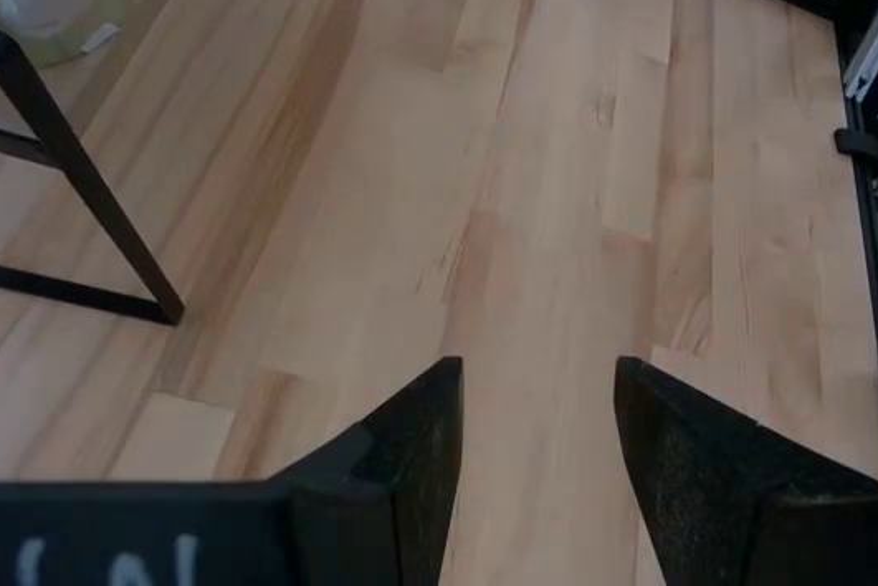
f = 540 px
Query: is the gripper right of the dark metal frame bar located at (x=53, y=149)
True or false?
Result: true
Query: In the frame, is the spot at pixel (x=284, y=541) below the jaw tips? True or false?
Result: true
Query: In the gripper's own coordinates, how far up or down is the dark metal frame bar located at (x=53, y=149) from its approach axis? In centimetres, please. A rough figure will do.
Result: up by 4
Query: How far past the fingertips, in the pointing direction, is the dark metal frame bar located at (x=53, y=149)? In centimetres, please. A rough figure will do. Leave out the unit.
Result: 7
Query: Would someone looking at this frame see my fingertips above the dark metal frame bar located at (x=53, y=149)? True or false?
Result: false
